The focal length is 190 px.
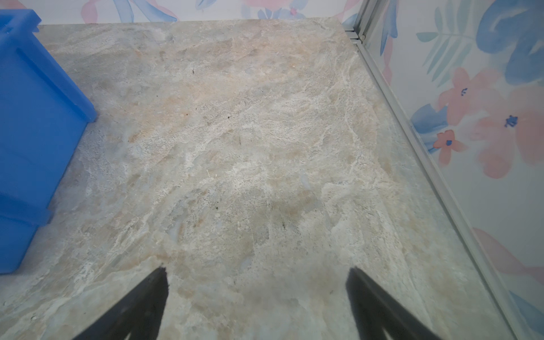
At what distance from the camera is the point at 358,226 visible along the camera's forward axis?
21.4 centimetres

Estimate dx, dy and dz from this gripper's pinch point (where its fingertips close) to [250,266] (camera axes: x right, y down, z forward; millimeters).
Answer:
(-7, 43, 99)

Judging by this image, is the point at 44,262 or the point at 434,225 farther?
the point at 434,225

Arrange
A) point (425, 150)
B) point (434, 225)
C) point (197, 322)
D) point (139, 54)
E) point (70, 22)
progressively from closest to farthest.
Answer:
point (197, 322) < point (434, 225) < point (425, 150) < point (139, 54) < point (70, 22)

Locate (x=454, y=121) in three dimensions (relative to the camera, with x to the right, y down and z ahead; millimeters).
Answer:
(288, -64, 279)

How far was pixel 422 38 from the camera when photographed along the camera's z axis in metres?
0.32

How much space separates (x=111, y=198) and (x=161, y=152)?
0.244 ft

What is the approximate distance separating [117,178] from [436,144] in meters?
0.47

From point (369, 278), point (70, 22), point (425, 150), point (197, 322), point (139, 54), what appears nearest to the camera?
point (369, 278)

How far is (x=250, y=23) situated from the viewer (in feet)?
1.33

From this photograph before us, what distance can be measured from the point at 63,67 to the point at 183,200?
0.33 meters

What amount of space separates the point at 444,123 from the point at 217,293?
1.274 ft

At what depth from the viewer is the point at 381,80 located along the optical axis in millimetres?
368

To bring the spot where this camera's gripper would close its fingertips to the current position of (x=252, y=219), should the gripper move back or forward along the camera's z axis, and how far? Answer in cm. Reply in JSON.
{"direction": "forward", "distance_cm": 12.1}

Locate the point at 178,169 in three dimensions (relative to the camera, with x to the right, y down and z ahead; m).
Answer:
(-0.101, 0.001, 0.243)

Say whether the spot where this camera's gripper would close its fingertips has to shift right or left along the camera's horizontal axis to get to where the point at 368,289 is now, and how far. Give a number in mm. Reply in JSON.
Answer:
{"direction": "right", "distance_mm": 46}

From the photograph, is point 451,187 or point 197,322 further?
point 451,187

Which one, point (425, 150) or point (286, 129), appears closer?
point (286, 129)

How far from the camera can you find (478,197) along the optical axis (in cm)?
25.7

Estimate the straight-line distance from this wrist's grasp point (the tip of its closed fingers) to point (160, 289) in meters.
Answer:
0.04

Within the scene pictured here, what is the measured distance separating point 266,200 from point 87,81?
34.6 centimetres

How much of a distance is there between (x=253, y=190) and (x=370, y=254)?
0.14 metres

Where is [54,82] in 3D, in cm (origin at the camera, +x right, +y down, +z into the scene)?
(-23.2, -9.3, 21.6)

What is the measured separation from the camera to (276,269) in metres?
0.19

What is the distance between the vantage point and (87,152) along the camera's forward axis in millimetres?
251

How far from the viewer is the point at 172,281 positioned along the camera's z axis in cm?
18.6

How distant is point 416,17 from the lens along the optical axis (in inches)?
12.91
